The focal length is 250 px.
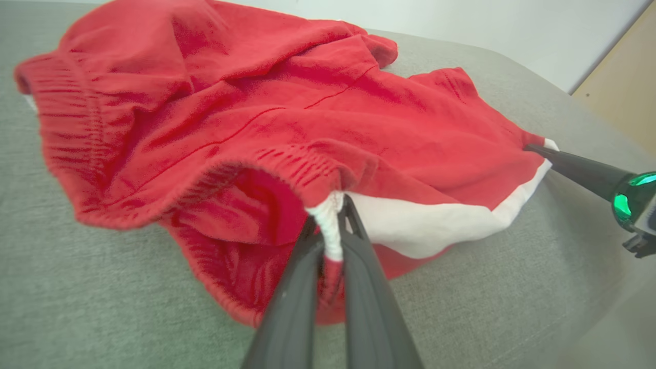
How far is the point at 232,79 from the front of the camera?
16.7cm

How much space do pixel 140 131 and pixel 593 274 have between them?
32.1 centimetres

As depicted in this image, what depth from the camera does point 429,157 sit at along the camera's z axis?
184 millimetres

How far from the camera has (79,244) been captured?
104mm

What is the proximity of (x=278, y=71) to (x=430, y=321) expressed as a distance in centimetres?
20.3

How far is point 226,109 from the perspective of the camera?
160mm

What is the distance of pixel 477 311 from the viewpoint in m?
0.138

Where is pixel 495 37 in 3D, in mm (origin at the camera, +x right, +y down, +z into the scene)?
(503, -473, 714)

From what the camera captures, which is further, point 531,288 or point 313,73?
point 313,73

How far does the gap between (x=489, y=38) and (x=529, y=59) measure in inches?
9.51

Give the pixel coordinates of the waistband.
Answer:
(328,226)

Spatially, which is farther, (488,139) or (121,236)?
(488,139)

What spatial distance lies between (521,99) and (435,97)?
0.200 metres

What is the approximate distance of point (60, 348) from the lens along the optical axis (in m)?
0.084

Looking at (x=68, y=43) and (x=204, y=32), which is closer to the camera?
(x=68, y=43)

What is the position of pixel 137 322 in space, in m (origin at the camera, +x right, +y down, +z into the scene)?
(-0.075, 0.051, 0.095)

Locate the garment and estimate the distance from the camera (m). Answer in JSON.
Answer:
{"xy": [256, 113], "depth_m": 0.161}

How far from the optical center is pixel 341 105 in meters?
0.198

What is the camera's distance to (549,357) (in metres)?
0.134
